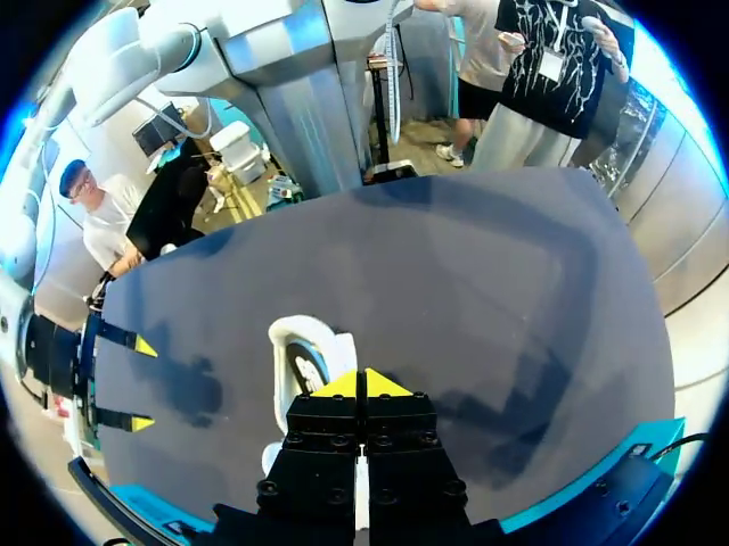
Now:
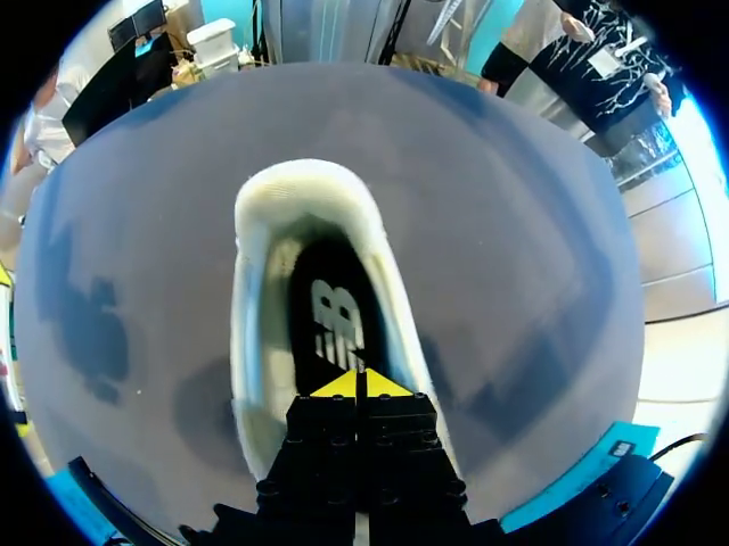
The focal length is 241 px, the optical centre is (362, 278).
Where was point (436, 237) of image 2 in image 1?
[389, 317]
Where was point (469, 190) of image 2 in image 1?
[413, 278]
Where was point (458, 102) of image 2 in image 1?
[410, 203]
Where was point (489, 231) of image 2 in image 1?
[429, 303]
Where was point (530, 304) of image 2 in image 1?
[471, 346]
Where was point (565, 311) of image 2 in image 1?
[517, 343]
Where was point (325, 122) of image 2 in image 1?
[319, 256]
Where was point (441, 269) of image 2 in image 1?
[392, 336]
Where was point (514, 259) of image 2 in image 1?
[452, 317]
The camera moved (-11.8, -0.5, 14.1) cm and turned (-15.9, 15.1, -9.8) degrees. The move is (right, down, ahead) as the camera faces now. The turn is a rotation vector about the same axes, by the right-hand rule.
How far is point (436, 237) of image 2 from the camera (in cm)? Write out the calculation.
Same point in image 1: (389, 317)
Lens distortion: small
With the camera's turn undone = (389, 317) rotated by (15.9, -15.1, 9.8) degrees = (324, 248)
Parallax in x = 324 - 436 = -112 px
Pixels from centre = 324 - 362 = -38 px
Depth = (focal length * move right - pixels from centre * move ahead) / parallax = (241 * (-11.8) - (-38) * 14.1) / (-112) = (-2843.8 - (-535.8)) / (-112) = -2308 / (-112) = 20.6 cm
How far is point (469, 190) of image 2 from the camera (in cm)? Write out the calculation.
Same point in image 1: (413, 278)
Lens distortion: too large to triangulate
Estimated depth ≈ 21.5 cm
